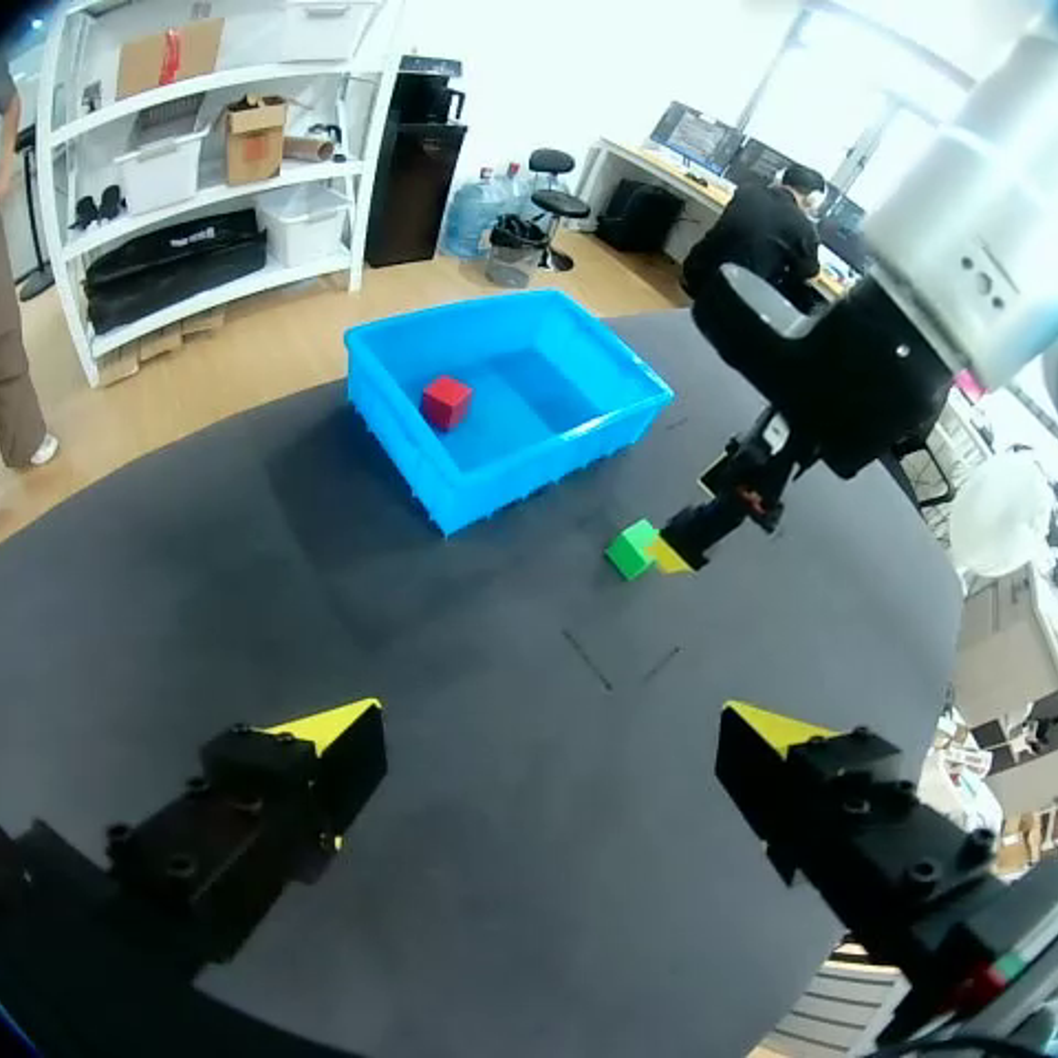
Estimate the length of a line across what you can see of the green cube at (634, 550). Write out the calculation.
True size ≈ 4.1 cm
Opposite edges: (617, 568), (656, 529)
Size in the image = sqrt((656 - 617)^2 + (568 - 529)^2) = 55 px
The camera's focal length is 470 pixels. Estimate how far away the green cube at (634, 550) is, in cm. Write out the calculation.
Depth = focal length * true size / size in the image = 470 * 4.1 / 55 = 35.0 cm
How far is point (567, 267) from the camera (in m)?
2.08
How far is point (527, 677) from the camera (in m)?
0.29
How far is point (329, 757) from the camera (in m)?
0.08
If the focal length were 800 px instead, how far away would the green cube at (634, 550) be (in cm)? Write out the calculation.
Depth = focal length * true size / size in the image = 800 * 4.1 / 55 = 59.6 cm
